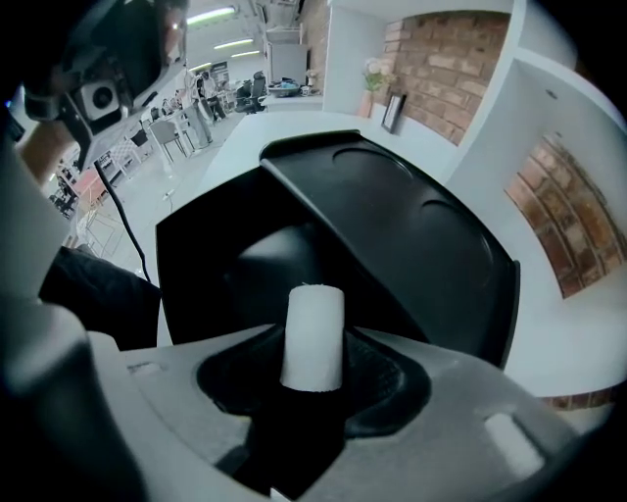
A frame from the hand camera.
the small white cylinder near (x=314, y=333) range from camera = 8.6 centimetres
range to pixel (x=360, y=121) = 51.5 centimetres
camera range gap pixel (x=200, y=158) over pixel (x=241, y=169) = 130.6 centimetres
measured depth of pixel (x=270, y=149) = 12.0 centimetres
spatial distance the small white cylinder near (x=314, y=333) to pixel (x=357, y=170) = 13.4 centimetres
